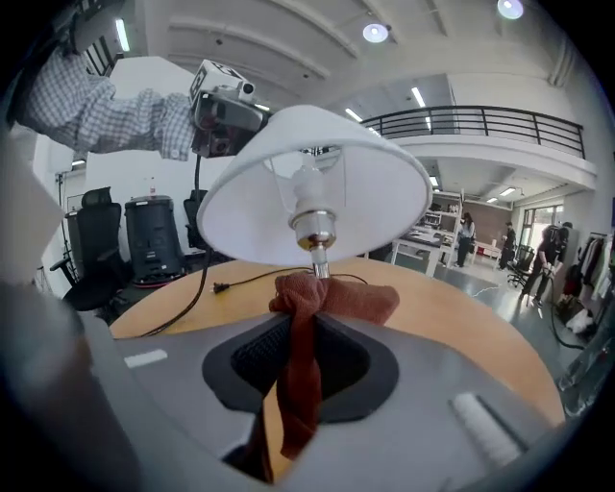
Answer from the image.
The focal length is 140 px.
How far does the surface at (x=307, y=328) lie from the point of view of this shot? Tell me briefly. 97 millimetres or so.
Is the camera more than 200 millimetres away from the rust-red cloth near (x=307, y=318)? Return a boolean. False
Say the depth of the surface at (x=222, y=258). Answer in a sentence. It's about 1990 millimetres away.
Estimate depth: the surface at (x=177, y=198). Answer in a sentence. It's roughly 1537 millimetres from the lens.
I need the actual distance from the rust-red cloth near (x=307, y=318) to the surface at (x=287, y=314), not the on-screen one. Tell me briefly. 15 millimetres or so.
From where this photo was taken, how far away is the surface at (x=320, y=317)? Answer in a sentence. The camera is 94 millimetres from the surface at (x=320, y=317).
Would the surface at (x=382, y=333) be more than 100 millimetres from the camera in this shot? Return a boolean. False
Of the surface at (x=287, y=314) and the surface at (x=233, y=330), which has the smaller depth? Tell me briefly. Closer: the surface at (x=233, y=330)
